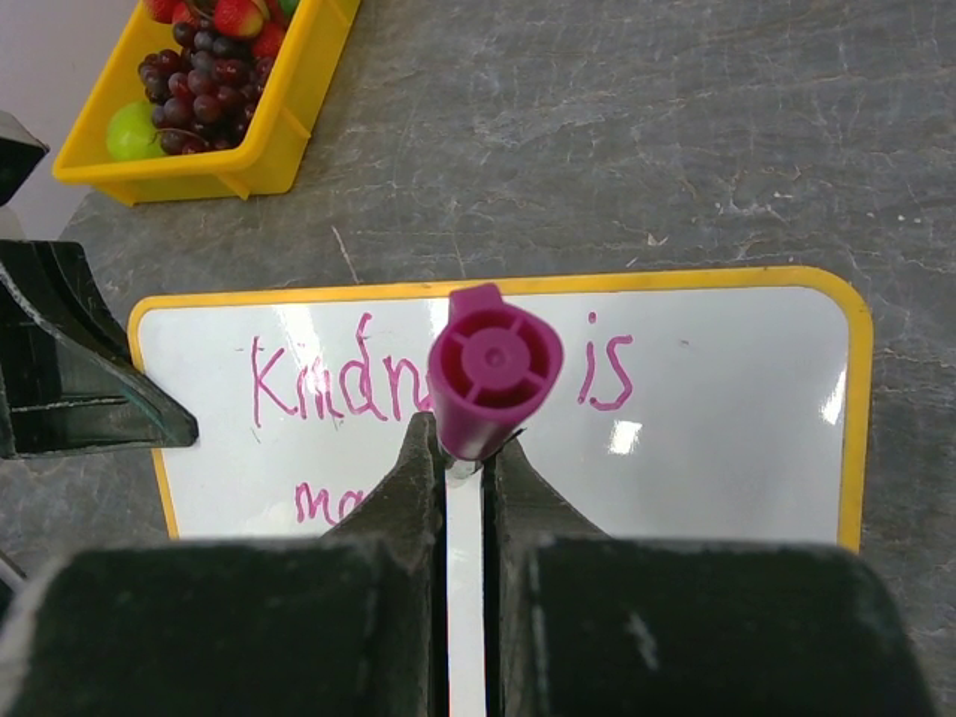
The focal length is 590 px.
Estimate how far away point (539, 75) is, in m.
0.429
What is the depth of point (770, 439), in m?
0.175
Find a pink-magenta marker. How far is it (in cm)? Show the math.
Location: (496, 357)
Edges: (435, 342), (532, 413)
Span in pixels = sqrt((532 - 435)**2 + (413 - 342)**2) = 120 px
Real span ~ 1.3 cm
Distance from the camera = focal length * real span / span in pixels = 590 * 1.3 / 120 = 6.4 cm
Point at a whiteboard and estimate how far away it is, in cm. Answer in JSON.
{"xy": [705, 410], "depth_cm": 18.1}
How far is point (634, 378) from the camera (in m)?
0.189
